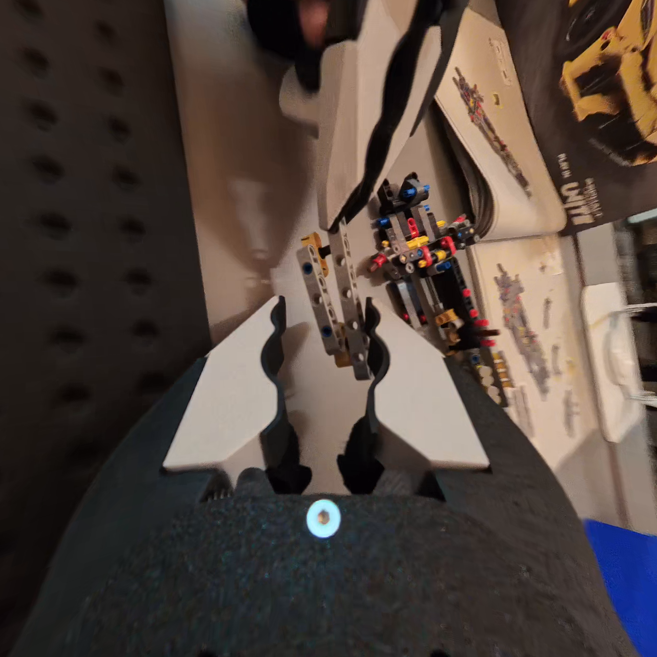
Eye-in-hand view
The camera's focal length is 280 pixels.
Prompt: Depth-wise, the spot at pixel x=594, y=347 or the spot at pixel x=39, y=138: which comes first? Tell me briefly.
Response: The spot at pixel x=39, y=138 is in front.

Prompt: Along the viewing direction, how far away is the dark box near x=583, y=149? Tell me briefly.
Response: The dark box near x=583, y=149 sits about 0.331 m away.

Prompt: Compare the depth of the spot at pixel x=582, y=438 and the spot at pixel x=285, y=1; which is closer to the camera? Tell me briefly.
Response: Going with the spot at pixel x=285, y=1.

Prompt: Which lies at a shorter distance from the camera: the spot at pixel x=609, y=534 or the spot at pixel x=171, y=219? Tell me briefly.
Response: The spot at pixel x=171, y=219, by the look of it.

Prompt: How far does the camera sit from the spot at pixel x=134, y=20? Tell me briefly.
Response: The camera is 0.124 m from the spot at pixel x=134, y=20.

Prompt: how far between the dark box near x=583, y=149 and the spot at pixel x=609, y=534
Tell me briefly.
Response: ~0.445 m

